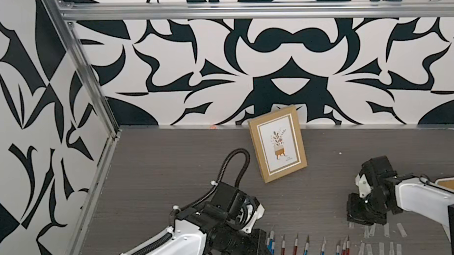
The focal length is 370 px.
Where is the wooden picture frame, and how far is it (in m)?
(277, 139), 1.062 m
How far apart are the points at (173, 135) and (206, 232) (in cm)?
69.8
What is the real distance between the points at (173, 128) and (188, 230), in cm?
72.2
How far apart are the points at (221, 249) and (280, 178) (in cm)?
39.8
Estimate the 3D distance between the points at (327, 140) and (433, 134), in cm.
34.8
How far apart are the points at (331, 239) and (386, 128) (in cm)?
47.8
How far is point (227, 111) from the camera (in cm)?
122.6
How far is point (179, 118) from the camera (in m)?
1.25
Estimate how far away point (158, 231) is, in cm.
58.5
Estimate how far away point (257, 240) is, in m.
0.77
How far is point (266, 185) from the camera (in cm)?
108.1
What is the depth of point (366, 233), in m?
0.98
